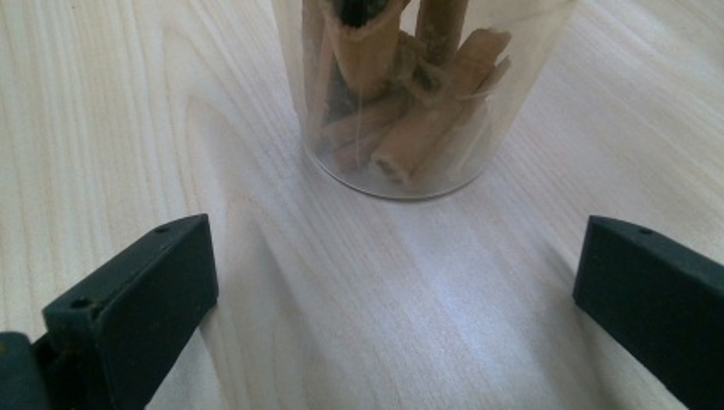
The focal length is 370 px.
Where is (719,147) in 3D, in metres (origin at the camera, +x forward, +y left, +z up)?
(0.118, -0.114, 0.018)

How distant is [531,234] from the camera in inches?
4.09

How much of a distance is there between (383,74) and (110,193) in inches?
3.54

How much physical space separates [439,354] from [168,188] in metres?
0.090

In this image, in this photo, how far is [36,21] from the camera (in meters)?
0.146

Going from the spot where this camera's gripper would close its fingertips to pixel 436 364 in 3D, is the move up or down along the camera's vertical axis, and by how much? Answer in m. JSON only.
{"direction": "down", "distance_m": 0.032}

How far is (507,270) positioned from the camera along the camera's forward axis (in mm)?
99

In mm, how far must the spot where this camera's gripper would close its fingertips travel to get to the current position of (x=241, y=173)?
48

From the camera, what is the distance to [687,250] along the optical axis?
0.066 meters

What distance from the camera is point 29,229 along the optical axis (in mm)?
105

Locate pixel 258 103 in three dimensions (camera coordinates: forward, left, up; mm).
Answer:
(126, 35, 34)

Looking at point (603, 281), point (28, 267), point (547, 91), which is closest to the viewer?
point (603, 281)

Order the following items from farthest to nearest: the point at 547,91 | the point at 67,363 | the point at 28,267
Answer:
the point at 547,91 > the point at 28,267 > the point at 67,363

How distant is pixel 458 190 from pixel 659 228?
0.058 metres

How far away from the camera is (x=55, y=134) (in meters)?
0.120

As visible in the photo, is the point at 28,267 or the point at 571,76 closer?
the point at 28,267

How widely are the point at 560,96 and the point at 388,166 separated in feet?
0.244

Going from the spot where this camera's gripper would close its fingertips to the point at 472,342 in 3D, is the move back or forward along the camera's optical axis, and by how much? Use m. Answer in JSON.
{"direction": "back", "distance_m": 0.021}

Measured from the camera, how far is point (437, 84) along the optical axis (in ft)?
0.249

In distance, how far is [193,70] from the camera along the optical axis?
0.133m

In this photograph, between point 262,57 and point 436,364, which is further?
point 262,57

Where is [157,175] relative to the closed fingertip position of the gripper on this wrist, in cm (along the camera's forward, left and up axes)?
(0.1, 7.1, 1.6)

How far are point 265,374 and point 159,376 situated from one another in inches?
1.12

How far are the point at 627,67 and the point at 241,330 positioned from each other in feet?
0.513

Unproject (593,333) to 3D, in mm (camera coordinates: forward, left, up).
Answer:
(92, -58, -32)

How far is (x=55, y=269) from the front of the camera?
0.099 m

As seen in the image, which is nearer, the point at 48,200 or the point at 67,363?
the point at 67,363
